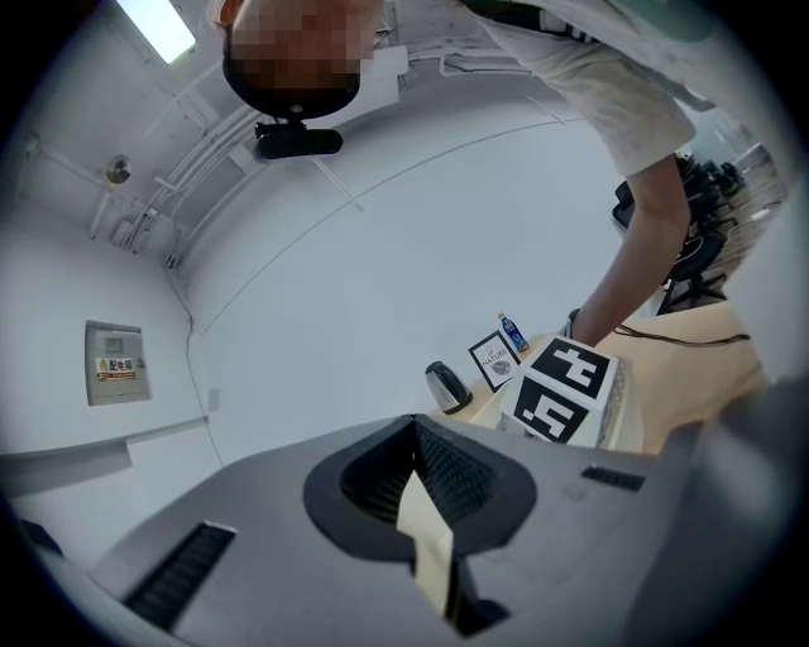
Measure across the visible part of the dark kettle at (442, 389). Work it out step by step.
Physical size ≈ 13.2 cm
Opposite edges: (434, 397), (458, 376)
Size in pixels = √((458 - 434)² + (397 - 376)²) = 32 px
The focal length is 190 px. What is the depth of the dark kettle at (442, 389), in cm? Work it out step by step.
Depth = focal length · physical size / size in pixels = 190 · 13.2 / 32 = 78.4 cm
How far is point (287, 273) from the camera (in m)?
1.08
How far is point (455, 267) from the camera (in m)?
1.00
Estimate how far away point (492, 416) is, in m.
0.36
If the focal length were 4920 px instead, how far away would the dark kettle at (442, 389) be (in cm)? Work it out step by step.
Depth = focal length · physical size / size in pixels = 4920 · 13.2 / 32 = 2029.5 cm
